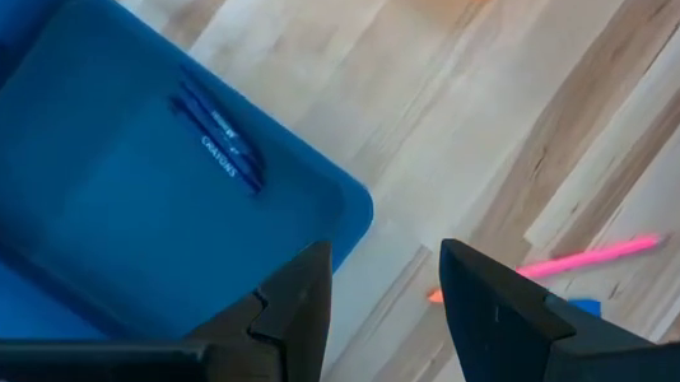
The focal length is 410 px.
Operator: distance camera the spot at (405, 126)
Give it in meters.
Robot: 0.292 m
Operator: I'd like the distance from the camera to the spot at (373, 14). Give it in meters.
Robot: 0.289 m
Operator: how far between the spot at (455, 363) and the spot at (362, 222)
Give it in meters.
Robot: 0.145 m
Operator: What's the depth of the spot at (362, 222) in this frame in meters?
Robot: 0.237 m
